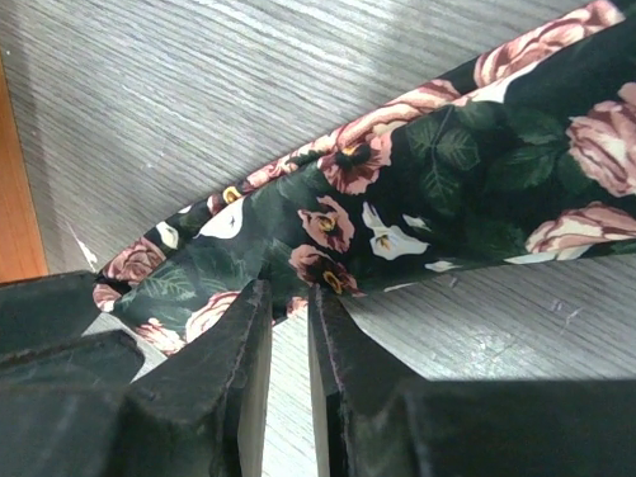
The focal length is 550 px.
**Tell me which of the point at 126,36 and the fabric near 555,159 is more distant from the lens.
[A] the fabric near 555,159
[B] the point at 126,36**
[B] the point at 126,36

**What distance is the point at 358,256 from the camera at?
[A] 9.1 inches
[B] 4.7 inches
[C] 17.6 inches
[D] 2.4 inches**
[B] 4.7 inches

**The point at 144,10 vs the point at 597,61: is the first one farther from the camera?
[A] No
[B] Yes**
[B] Yes

**How far does the camera sit from the point at 519,119?
[A] 1.6 inches
[B] 3.2 inches**
[B] 3.2 inches

**How much distance separates the camera from the point at 479,69?
[A] 6.5 inches
[B] 3.6 inches
[C] 1.1 inches
[D] 1.9 inches**
[B] 3.6 inches

**So how far away from us is the point at 547,43 in this picture?
[A] 3.2 inches
[B] 1.9 inches**
[A] 3.2 inches

**how far away is the fabric near 555,159 from the point at 519,119
Report lengths in inches.**
0.3 inches.

